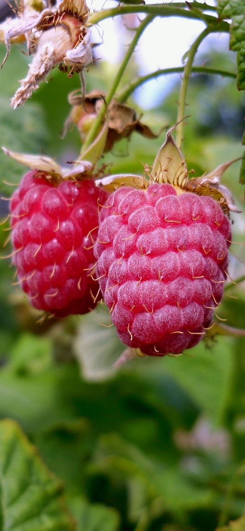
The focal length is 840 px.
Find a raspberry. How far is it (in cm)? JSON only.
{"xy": [161, 266], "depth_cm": 10.4}
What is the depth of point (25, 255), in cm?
12.1
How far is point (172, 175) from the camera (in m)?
0.112
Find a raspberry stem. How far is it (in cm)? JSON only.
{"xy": [116, 83], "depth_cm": 12.0}
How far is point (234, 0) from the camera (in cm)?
11.0
